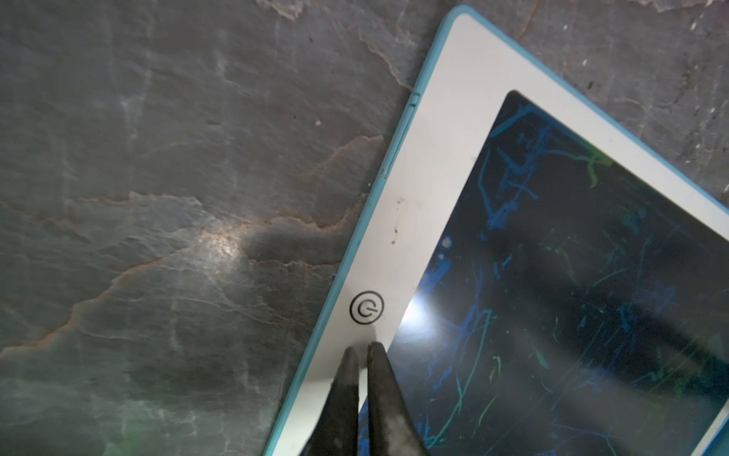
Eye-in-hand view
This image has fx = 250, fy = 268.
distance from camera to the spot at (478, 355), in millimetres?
107
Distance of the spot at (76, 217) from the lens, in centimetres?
7.2
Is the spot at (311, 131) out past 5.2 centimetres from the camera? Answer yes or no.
Yes
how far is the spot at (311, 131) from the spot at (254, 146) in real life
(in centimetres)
1.8
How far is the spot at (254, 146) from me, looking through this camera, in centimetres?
7.7
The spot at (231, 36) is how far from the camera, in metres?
0.070
